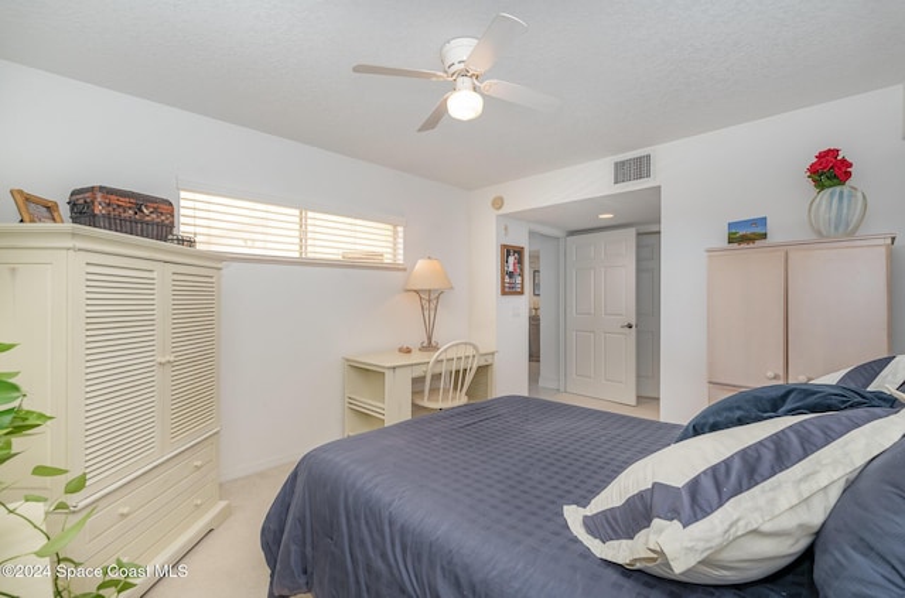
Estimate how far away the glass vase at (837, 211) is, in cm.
213.5
